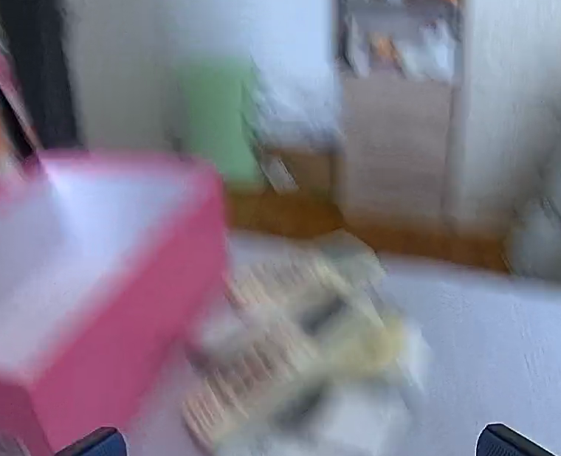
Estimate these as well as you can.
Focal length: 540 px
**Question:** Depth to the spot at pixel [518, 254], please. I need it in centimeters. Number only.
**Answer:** 109.0

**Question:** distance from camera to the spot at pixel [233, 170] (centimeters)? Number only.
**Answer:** 274.2

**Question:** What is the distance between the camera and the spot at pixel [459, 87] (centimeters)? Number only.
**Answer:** 195.6

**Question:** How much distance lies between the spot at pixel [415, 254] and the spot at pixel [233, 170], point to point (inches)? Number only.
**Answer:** 43.3

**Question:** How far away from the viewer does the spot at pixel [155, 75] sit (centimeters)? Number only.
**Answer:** 250.1

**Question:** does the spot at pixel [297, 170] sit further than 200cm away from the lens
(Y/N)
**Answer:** Y

